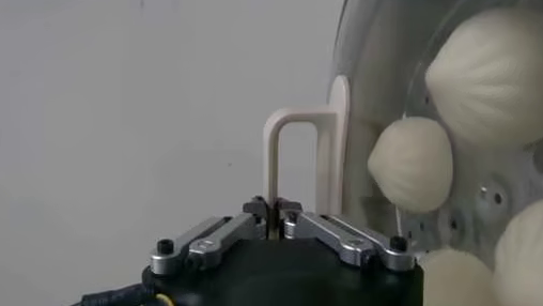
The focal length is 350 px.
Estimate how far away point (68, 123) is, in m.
0.525
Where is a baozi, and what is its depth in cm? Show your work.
Location: (412, 159)
Opposite edges: (410, 118), (410, 211)
Span in pixels = 211 − 118 = 93 px
Actual span ≈ 7.3 cm
Distance = focal length × actual span / span in pixels = 350 × 7.3 / 93 = 27.5 cm
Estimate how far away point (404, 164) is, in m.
0.267
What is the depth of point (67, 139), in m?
0.529
